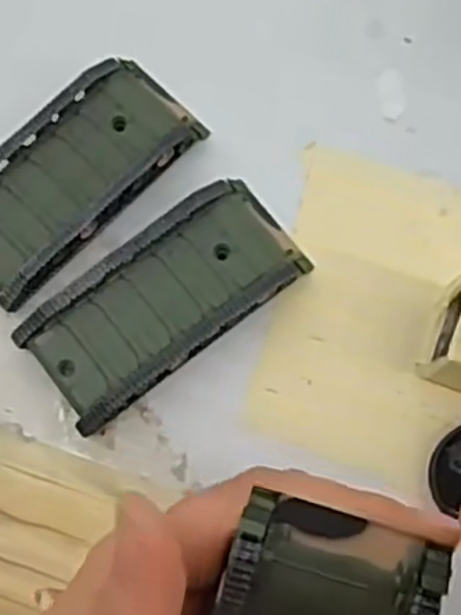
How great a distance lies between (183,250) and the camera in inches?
11.52

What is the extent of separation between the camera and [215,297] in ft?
0.953

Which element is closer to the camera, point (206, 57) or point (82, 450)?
point (82, 450)

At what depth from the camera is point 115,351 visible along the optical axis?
11.18 inches

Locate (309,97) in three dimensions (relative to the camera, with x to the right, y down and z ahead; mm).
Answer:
(30, -79, 326)

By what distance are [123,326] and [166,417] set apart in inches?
1.37

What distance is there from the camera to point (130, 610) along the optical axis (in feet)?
0.573

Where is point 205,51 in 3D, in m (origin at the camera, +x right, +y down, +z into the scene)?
(-0.010, -0.098, 0.327)

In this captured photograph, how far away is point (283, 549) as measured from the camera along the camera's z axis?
0.590 feet

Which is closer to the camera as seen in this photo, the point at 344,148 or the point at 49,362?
the point at 49,362

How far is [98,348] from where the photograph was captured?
284 mm

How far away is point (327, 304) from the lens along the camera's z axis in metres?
0.305

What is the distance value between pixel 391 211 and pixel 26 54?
0.497ft

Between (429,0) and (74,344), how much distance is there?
192mm

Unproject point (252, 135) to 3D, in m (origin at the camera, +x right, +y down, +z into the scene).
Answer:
(0.008, -0.064, 0.320)

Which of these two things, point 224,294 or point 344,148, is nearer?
point 224,294

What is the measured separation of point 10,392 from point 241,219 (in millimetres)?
100

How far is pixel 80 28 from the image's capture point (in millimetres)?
329

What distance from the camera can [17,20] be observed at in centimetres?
32.9

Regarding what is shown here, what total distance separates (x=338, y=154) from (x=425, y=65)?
0.164 ft

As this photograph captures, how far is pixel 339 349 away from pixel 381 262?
0.115 feet
